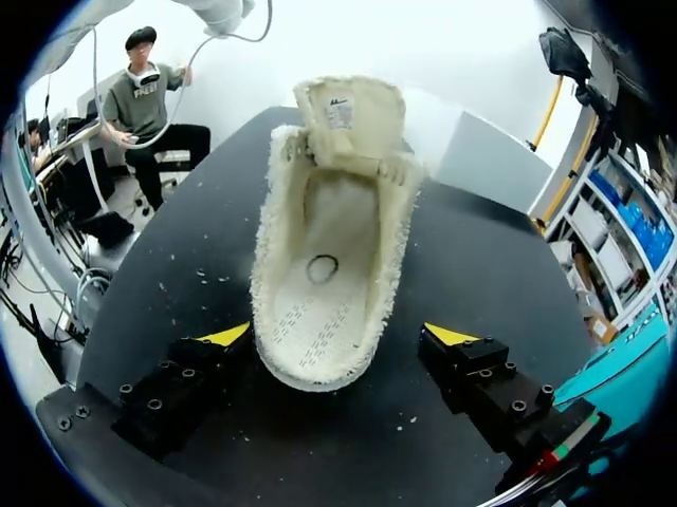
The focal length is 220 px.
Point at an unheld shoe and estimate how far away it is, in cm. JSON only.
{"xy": [333, 211], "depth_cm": 21.5}
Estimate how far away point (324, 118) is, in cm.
15.9
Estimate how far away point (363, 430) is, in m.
0.10
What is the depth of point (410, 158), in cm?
12.3
